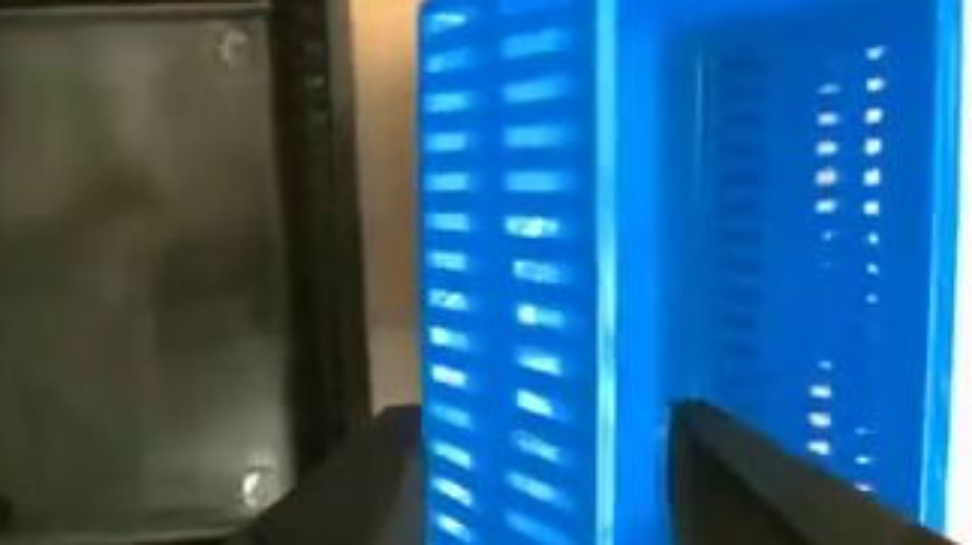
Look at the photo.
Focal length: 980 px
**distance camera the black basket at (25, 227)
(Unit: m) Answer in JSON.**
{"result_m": 0.230}

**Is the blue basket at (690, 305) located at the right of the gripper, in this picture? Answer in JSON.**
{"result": true}

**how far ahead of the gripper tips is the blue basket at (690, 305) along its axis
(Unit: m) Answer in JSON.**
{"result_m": 0.152}

